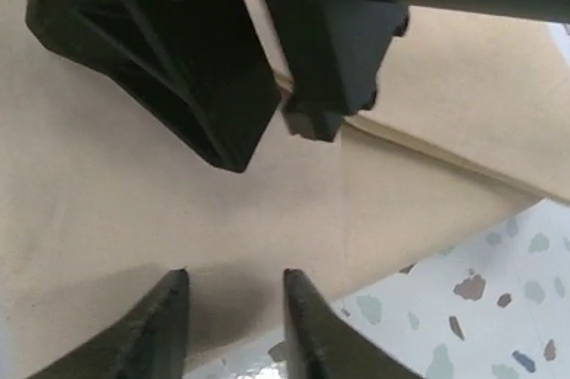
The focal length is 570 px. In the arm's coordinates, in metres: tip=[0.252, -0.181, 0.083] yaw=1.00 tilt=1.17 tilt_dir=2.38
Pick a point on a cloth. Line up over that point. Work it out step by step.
Cloth: at (82, 200)
Where the gripper would land: (204, 287)
Error right in the picture ≈ -0.037 m
Error up in the picture ≈ 0.023 m
Picture right, in the arm's axes = (cos(yaw), sin(yaw)) = (cos(1.00), sin(1.00)) = (0.540, 0.841)
Picture up, in the arm's axes = (-sin(yaw), cos(yaw)) = (-0.841, 0.540)
Move = error right · picture right + error up · picture up = -0.037 · (0.540, 0.841) + 0.023 · (-0.841, 0.540) = (-0.039, -0.019) m
New position = tip + move = (0.252, -0.181) + (-0.039, -0.019) = (0.213, -0.200) m
Distance to move = √((-0.039)² + (-0.019)²) = 0.043 m
Already lined up (within 0.02 m)? 0.043 ≥ 0.02, so no
